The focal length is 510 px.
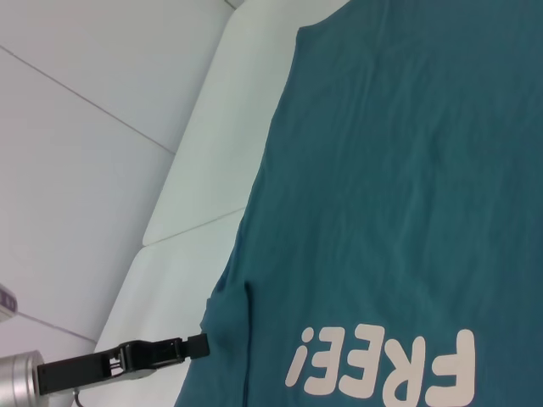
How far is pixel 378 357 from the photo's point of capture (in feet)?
1.209

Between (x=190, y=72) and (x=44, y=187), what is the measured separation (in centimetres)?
37.8

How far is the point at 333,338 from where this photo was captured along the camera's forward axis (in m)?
0.413

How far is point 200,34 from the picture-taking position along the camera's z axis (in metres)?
1.079

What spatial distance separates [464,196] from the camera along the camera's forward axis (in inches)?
14.81

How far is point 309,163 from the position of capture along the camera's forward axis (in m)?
0.574

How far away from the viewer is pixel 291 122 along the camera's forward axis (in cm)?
65.1

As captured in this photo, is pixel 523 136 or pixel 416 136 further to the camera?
pixel 416 136

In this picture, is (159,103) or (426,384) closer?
(426,384)

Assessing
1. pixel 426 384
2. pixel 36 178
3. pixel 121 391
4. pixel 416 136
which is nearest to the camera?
pixel 426 384

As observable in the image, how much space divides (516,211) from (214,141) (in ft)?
1.963

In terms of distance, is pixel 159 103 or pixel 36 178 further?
pixel 159 103

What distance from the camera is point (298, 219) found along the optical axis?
53.8 centimetres

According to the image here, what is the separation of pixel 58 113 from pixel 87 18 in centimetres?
18.7

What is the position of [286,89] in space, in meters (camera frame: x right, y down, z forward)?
(0.014, -0.160, 0.705)

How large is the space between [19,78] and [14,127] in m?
0.085

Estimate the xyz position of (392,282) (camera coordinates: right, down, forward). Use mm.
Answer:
(88, 59, 391)

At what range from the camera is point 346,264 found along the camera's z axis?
0.444 metres

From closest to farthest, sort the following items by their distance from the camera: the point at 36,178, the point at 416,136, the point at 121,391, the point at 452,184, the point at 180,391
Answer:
the point at 452,184 → the point at 416,136 → the point at 180,391 → the point at 121,391 → the point at 36,178

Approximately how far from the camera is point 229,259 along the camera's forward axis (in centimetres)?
61.0

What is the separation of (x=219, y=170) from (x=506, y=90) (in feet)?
1.542

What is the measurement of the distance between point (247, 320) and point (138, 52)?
0.673 metres

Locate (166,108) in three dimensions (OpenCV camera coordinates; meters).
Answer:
(-0.218, -0.193, 1.025)
